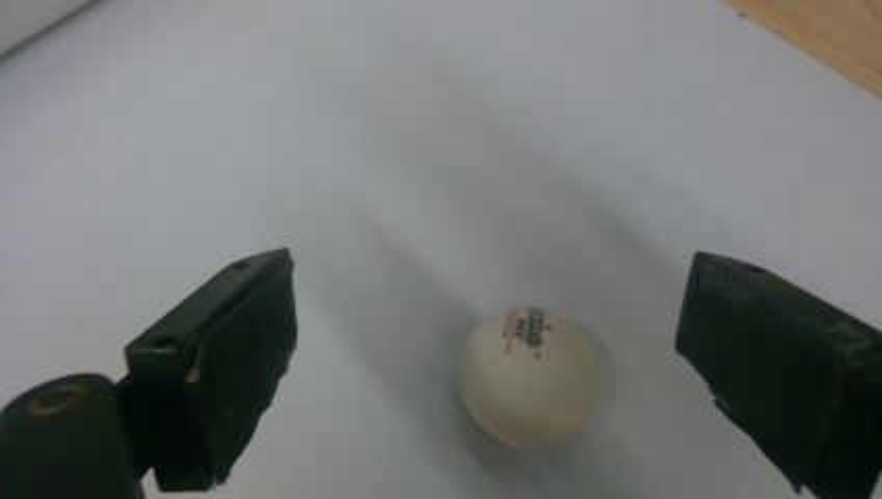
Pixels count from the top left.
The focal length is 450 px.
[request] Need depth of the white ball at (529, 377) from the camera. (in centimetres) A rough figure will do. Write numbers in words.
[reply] Twelve centimetres
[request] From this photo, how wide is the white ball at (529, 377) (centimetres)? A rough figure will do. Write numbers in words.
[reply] Four centimetres
